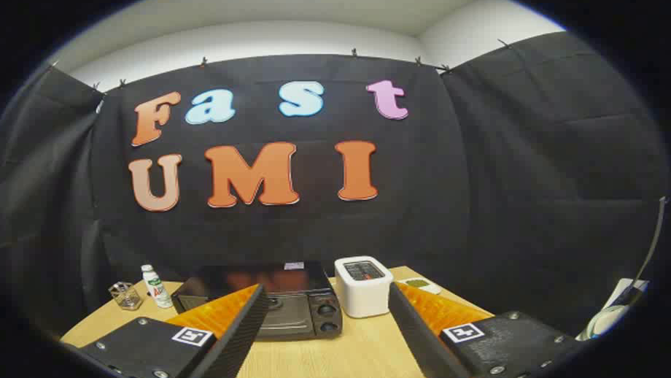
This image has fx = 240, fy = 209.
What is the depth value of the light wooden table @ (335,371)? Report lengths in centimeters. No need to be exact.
The depth is 34 centimeters.

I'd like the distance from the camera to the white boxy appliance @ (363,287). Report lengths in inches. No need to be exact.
It's roughly 21 inches from the lens.

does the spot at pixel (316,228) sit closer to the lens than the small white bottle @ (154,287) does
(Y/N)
N

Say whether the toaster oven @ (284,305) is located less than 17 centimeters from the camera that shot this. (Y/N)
N

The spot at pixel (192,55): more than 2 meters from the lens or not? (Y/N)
N

